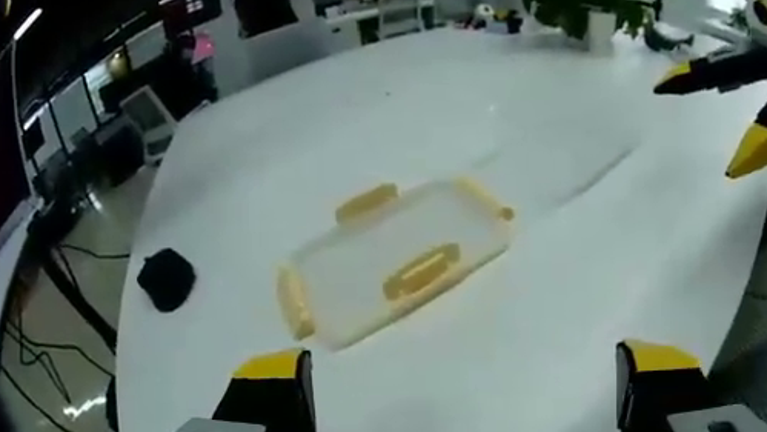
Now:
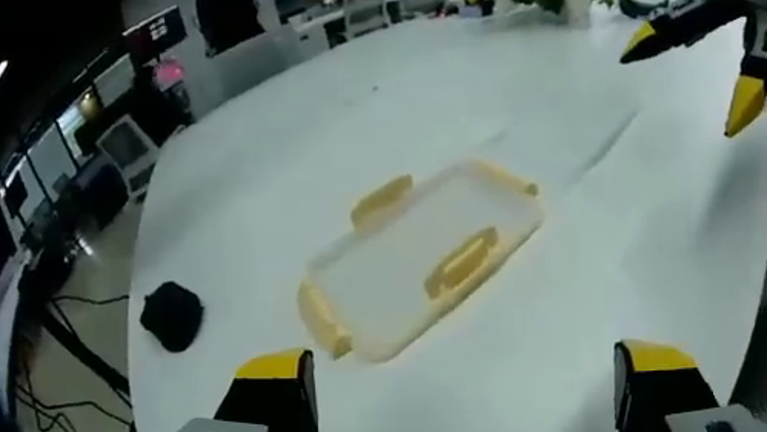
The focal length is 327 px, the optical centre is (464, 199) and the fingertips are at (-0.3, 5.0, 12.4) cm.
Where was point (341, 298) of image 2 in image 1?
[313, 287]
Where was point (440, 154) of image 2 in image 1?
[434, 164]
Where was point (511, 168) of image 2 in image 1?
[493, 189]
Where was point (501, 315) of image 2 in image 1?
[451, 326]
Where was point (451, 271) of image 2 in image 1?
[408, 279]
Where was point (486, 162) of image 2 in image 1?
[471, 180]
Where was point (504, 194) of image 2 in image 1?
[481, 214]
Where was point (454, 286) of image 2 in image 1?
[411, 293]
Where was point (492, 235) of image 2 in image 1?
[454, 252]
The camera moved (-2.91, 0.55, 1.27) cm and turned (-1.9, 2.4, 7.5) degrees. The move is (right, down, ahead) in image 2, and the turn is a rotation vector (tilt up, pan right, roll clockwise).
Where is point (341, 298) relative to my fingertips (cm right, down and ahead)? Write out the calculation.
Match in image 1: (313, 287)
Lens distortion: too large to triangulate
Depth ≈ 21.8 cm
Right of the camera ≈ -9.0 cm
Down from the camera ≈ 7.2 cm
Offset = (right, down, depth) − fingertips = (-9.0, 7.2, 21.8) − (-0.3, 5.0, 12.4) = (-8.7, 2.2, 9.4) cm
If I closed now, would that point be between the fingertips? no
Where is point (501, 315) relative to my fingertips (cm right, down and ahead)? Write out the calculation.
Match in image 1: (451, 326)
Lens distortion: small
With the camera's turn undone = (451, 326) rotated by (1.9, -2.4, -7.5) degrees = (453, 315)
Parallax in x = 453 − 501 = -48 px
Pixels from centre = 453 − 464 = -11 px
Depth = (focal length × move right − pixels from centre × move ahead) ÷ parallax = (327 × (-2.91) − (-11) × 1.27) ÷ (-48) = (-951.57 − (-13.97)) ÷ (-48) = -937.6 ÷ (-48) = 19.5 cm
Right of the camera ≈ 2.3 cm
Down from the camera ≈ 7.3 cm
Offset = (right, down, depth) − fingertips = (2.3, 7.3, 19.5) − (-0.3, 5.0, 12.4) = (2.6, 2.3, 7.1) cm
If I closed now, would that point be between the fingertips? no
